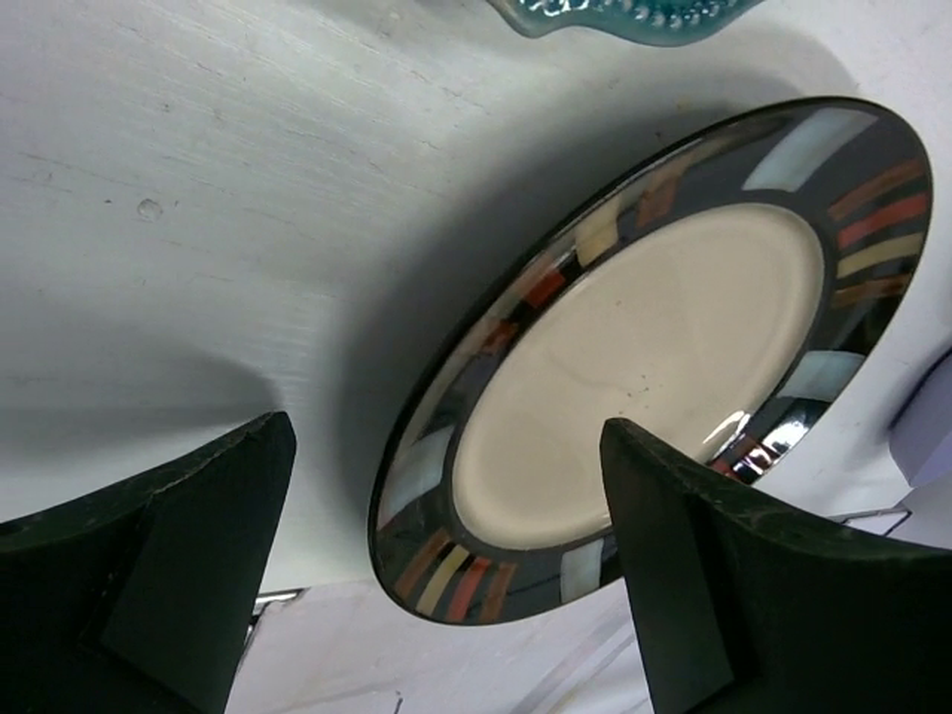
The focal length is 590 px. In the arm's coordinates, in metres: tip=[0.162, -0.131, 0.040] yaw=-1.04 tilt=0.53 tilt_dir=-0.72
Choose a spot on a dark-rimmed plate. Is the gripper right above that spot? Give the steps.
Dark-rimmed plate: pixel (655, 342)
Where the gripper would land: (437, 418)
Offset right in the picture ~ 0.092 m
Offset up in the picture ~ -0.021 m (measured in the arm's xy plane; from this camera angle, the point appears above the landing spot)
Picture right, in the arm's axes = (cos(yaw), sin(yaw)) = (cos(-1.04), sin(-1.04)) = (0.506, -0.862)
Picture up, in the arm's axes = (-sin(yaw), cos(yaw)) = (0.862, 0.506)
Move = offset right * picture right + offset up * picture up = 0.092 * (0.506, -0.862) + (-0.021) * (0.862, 0.506) = (0.028, -0.090) m
Target = tip + move = (0.162, -0.131) + (0.028, -0.090) = (0.190, -0.221) m
Length of the move = sqrt(0.028**2 + (-0.090)**2) = 0.094 m
Lined up (within 0.02 m)? 0.094 >= 0.02, so no
